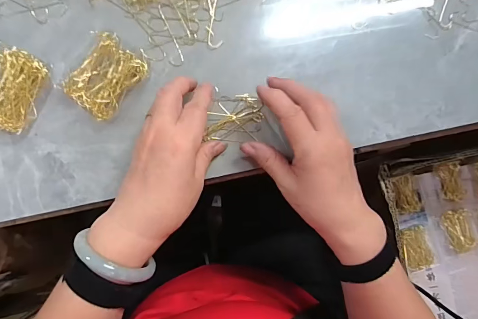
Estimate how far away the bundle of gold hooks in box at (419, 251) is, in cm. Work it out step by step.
Edge pixels: (409, 226), (422, 269)
Actual span ≈ 7.5 cm
Span in the image = √((422 − 409)² + (269 − 226)²) = 45 px
Focal length ≈ 340 px
Distance from the camera = focal length × actual span ÷ span in the image = 340 × 7.5 ÷ 45 = 56.7 cm
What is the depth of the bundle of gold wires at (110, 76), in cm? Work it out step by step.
Edge pixels: (129, 50), (82, 107)
Actual span ≈ 7.0 cm
Span in the image = √((129 − 82)² + (107 − 50)²) = 74 px
Distance from the camera = focal length × actual span ÷ span in the image = 340 × 7.0 ÷ 74 = 32.2 cm
